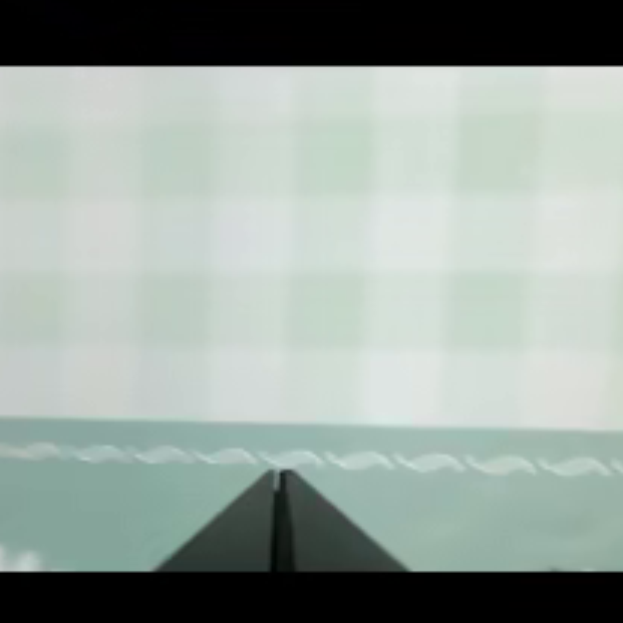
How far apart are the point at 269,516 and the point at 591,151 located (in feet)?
0.91

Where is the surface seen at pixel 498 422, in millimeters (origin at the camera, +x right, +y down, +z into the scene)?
(97, 58, 362)

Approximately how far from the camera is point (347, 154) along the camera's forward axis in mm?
367

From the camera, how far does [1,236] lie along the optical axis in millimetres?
384

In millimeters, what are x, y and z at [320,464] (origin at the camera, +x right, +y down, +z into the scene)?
(5, 83, 370)

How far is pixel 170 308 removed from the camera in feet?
1.24

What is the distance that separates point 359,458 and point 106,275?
172 mm

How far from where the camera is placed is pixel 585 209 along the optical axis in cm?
35.8

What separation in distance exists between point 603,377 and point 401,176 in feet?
0.47

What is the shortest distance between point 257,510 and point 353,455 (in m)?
0.21

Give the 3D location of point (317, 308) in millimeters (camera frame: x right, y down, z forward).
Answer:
(3, -2, 371)

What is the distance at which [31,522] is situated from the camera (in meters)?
0.38

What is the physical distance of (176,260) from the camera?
14.88 inches

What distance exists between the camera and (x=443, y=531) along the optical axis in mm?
366

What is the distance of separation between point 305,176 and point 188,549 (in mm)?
263

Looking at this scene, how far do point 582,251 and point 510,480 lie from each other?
0.401 feet

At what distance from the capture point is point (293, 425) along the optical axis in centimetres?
37.2

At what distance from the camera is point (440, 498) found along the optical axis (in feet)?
1.20
